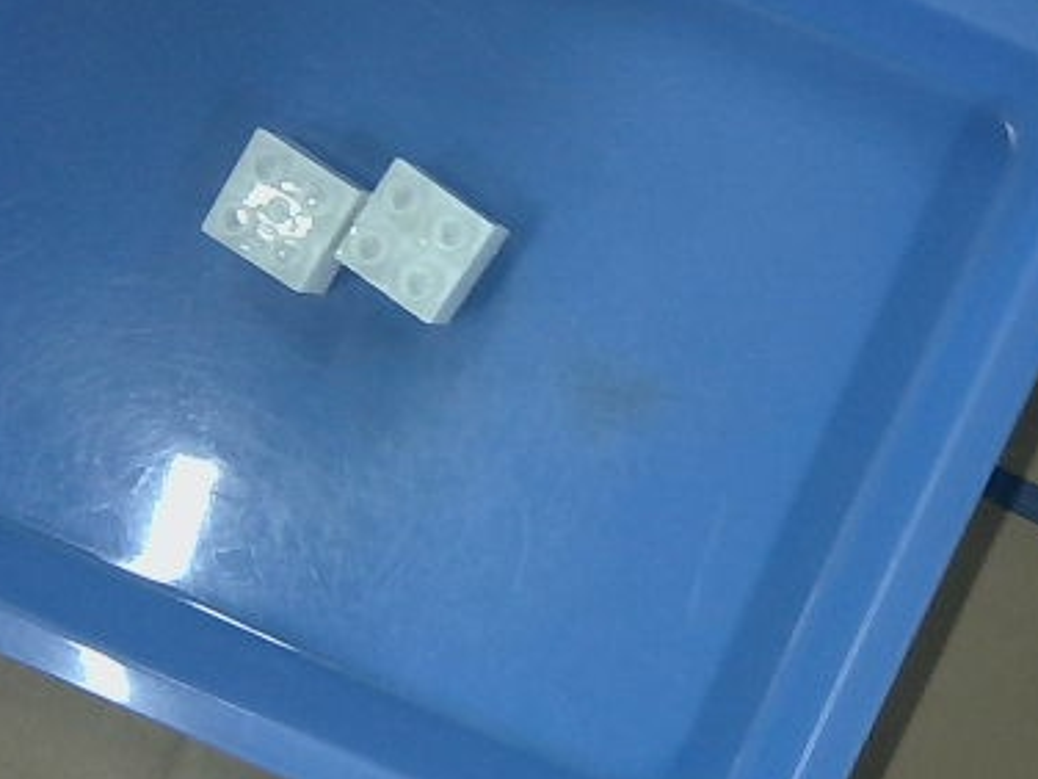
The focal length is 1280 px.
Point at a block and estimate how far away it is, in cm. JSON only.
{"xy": [285, 211], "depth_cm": 34.5}
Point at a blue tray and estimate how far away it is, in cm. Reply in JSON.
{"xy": [556, 578], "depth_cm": 37.1}
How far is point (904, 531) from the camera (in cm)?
33.0
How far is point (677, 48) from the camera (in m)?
0.349
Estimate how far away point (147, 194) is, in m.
0.367
